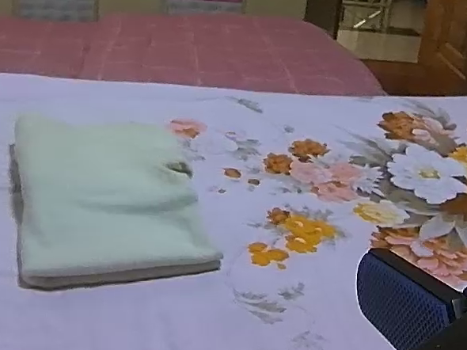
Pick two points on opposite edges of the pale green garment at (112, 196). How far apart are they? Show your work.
Physical size ≈ 17.3 cm
Opposite edges: (22, 201), (195, 193)
Size in the image = √((195 - 22)² + (201 - 193)²) = 173 px
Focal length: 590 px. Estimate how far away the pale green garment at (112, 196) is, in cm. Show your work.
Depth = focal length × physical size / size in the image = 590 × 17.3 / 173 = 59.0 cm
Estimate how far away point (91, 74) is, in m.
1.778
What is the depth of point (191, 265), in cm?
53.6
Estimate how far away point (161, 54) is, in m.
1.990
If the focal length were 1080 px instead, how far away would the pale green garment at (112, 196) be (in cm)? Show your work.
Depth = focal length × physical size / size in the image = 1080 × 17.3 / 173 = 108.0 cm
